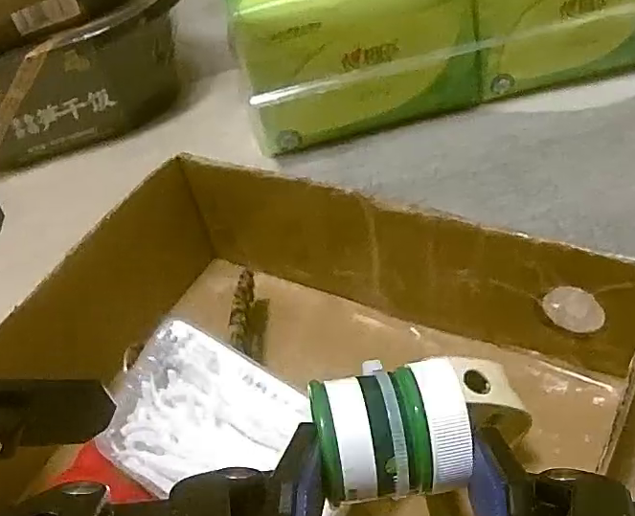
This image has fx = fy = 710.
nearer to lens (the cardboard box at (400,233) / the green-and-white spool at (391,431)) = green-and-white spool
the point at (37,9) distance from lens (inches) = 16.1
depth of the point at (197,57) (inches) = 21.0
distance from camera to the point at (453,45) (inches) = 15.0
